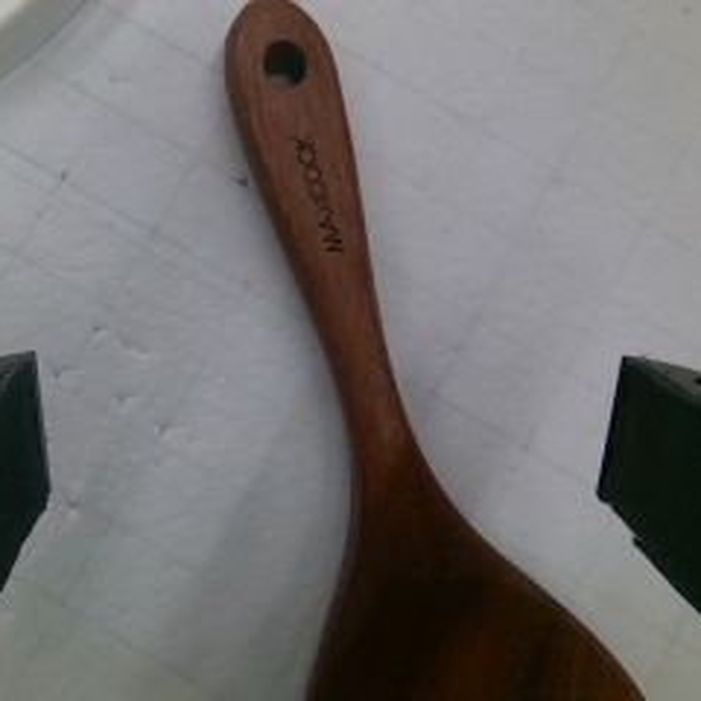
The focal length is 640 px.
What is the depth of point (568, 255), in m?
0.144
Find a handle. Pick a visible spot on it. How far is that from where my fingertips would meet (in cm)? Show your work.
Where the fingertips would meet: pixel (314, 392), depth ~ 11.4 cm
Handle: pixel (284, 86), depth ~ 13.6 cm
Ahead = object depth - fingertip depth = 13.6 - 11.4 = 2.2 cm
Right of the fingertips ~ -0.4 cm
Down from the fingertips ~ -6.4 cm
Straight-line distance = sqrt(ahead**2 + right**2 + down**2) = sqrt(2.2**2 + (-0.4)**2 + (-6.4)**2) = 6.8 cm
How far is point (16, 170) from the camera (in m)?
0.140
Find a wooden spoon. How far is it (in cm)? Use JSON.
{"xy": [448, 629], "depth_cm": 11.6}
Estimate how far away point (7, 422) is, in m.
0.082
